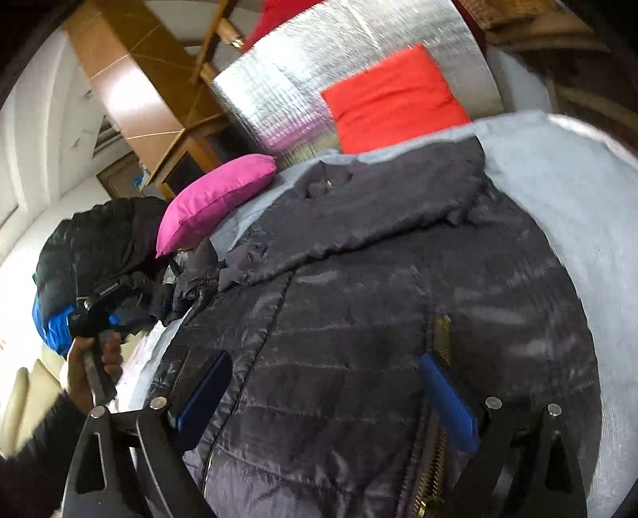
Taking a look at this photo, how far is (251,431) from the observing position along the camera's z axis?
0.17 m

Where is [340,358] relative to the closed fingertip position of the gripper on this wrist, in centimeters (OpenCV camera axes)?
(1.3, 2.4, 5.0)

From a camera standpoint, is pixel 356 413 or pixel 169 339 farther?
pixel 169 339

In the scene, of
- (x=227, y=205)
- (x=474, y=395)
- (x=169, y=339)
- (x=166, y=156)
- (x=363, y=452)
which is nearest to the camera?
(x=474, y=395)

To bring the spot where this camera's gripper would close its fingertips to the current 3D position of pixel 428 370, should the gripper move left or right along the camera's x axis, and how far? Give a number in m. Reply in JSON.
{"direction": "right", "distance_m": 0.045}

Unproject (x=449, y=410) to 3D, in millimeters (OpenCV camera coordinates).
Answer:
(48, 49, 74)

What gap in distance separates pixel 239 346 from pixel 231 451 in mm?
127

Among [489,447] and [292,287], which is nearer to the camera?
[489,447]

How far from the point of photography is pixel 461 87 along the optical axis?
578mm

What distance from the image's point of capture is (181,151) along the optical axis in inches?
31.89

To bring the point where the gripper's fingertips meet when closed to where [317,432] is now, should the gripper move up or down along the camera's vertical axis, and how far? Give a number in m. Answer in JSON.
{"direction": "down", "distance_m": 0.067}

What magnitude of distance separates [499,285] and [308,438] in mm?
168

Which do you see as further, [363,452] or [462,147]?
[462,147]

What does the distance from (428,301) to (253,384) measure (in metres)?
0.17

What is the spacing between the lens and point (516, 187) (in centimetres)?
20.7

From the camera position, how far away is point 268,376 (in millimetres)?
206

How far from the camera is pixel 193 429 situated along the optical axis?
0.07 meters

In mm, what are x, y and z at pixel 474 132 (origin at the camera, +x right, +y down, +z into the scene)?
(314, -301, 372)

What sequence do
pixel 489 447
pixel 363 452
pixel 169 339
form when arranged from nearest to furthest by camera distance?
pixel 489 447 → pixel 363 452 → pixel 169 339

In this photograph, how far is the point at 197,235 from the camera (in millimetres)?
650

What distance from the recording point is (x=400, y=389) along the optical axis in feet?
0.44

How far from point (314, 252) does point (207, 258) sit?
0.29 meters

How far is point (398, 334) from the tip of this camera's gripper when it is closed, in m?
0.06

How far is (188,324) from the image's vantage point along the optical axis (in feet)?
1.25

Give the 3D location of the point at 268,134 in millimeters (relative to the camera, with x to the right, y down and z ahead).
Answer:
(-233, -618, 915)

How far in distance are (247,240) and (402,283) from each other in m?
0.42

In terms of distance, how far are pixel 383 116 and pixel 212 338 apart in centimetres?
73.7
